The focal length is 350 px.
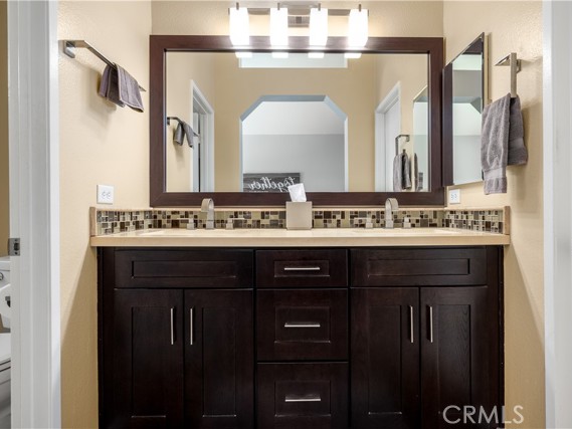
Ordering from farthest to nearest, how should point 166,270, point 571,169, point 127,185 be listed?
point 127,185, point 166,270, point 571,169

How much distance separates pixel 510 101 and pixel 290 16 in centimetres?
127

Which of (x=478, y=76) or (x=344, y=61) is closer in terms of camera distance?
(x=478, y=76)

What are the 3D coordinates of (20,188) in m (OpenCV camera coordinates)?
(-0.86, -0.08, 1.16)

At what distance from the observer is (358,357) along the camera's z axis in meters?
1.35

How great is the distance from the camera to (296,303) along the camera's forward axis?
1.37 meters

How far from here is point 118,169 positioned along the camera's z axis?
1.64 meters

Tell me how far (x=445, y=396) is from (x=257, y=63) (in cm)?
190

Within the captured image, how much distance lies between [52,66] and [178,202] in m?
0.92

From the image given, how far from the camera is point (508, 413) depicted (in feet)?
4.45

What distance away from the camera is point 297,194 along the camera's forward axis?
1862 mm

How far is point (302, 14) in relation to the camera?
1946 millimetres

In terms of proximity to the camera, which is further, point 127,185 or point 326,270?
point 127,185

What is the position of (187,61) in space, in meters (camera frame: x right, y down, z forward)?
(-0.56, -0.87, 2.00)

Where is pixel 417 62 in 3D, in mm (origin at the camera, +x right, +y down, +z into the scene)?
(765, -880, 1983)

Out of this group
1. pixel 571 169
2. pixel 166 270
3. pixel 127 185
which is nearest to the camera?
pixel 571 169

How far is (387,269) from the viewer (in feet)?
4.49

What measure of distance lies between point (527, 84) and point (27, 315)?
6.35ft

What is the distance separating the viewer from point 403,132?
198cm

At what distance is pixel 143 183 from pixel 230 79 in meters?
0.77

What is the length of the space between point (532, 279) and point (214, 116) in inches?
67.6

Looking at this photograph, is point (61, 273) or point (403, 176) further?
point (403, 176)

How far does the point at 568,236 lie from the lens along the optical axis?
1.12 meters
